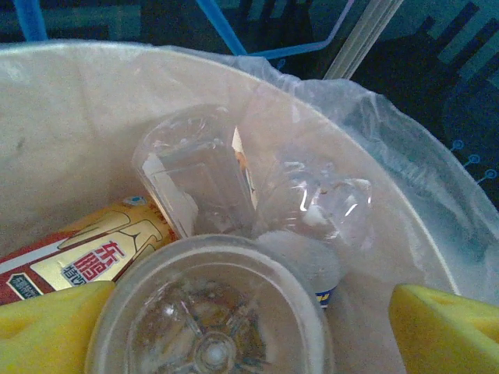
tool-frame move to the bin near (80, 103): left: 10cm, up: 4cm and forward: 11cm
